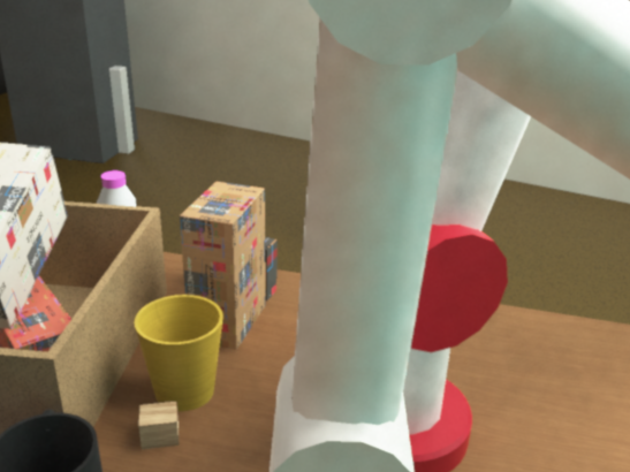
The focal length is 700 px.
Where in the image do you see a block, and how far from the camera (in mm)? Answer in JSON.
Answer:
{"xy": [159, 425], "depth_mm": 645}

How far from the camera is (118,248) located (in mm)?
868

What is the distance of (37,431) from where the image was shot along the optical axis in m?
0.56

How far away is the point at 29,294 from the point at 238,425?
0.27 meters

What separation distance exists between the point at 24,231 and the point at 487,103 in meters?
0.46

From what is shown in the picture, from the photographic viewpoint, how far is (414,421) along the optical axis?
0.63 meters

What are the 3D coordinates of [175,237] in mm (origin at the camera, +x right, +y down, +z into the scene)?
(-517, 6, 2584)

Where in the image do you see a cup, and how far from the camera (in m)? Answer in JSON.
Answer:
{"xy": [181, 362], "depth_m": 0.662}

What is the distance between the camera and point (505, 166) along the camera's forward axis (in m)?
0.54

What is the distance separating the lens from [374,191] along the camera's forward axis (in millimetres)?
356

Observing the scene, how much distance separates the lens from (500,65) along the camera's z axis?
33.9 cm

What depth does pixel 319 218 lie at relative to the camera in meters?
0.38

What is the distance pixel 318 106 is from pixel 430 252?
19.8 centimetres

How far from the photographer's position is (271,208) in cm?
282.6

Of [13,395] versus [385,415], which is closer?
[385,415]

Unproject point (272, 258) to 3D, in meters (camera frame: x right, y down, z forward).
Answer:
(-0.053, 0.028, 0.875)

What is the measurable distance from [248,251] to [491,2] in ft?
1.70
